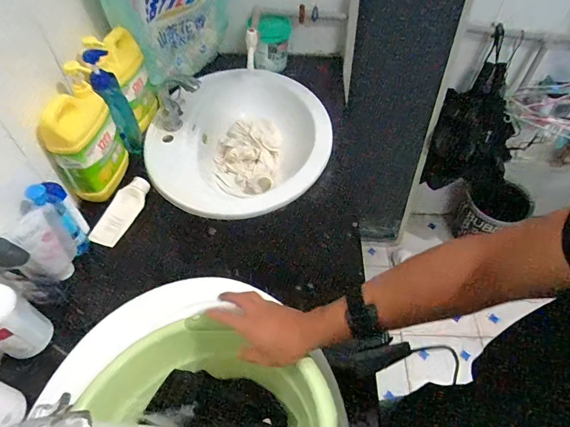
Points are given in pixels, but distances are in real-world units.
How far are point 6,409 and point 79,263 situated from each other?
0.271m

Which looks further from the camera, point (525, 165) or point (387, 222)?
point (387, 222)

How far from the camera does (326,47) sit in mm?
1154

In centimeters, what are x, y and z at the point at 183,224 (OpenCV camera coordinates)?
(-20.9, 2.2, 76.8)

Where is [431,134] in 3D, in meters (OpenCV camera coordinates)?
(0.535, -0.288, 1.364)

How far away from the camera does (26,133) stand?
631 mm

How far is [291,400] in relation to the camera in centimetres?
58.2

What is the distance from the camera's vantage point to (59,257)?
2.151ft

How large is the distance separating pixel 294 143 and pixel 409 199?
0.769 metres

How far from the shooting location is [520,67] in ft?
3.635

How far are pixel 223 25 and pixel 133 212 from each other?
2.139ft

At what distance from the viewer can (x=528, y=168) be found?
1.405m

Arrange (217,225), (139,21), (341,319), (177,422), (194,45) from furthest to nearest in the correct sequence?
(194,45) > (139,21) > (217,225) > (177,422) > (341,319)

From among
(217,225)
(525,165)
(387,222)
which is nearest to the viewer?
(217,225)

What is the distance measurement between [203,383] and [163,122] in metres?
0.623

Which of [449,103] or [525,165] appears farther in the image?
[525,165]

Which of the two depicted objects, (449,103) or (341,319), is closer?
(341,319)

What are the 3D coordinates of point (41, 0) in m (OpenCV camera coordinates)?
(-0.423, -0.370, 0.647)

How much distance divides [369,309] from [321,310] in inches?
2.59

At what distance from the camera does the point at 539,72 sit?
1.104 m

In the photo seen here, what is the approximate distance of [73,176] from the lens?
2.350 feet

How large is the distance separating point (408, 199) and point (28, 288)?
140.2 centimetres

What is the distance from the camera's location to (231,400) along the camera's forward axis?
22.83 inches
